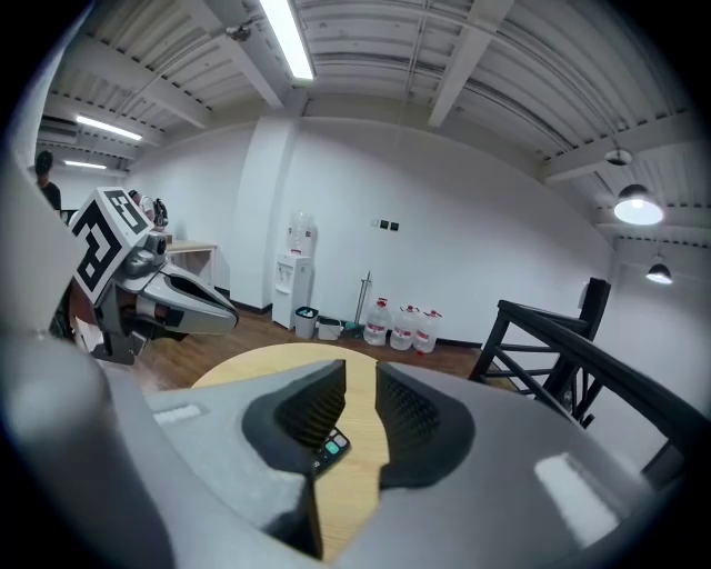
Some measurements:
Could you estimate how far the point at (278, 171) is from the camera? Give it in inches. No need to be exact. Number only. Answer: 61
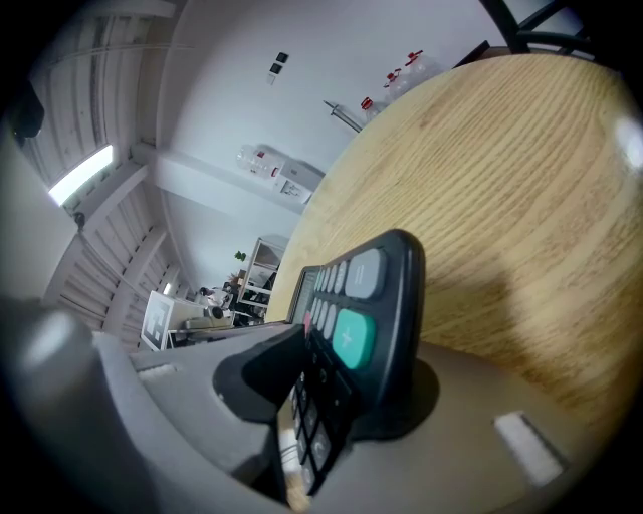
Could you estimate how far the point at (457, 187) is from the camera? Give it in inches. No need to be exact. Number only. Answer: 3
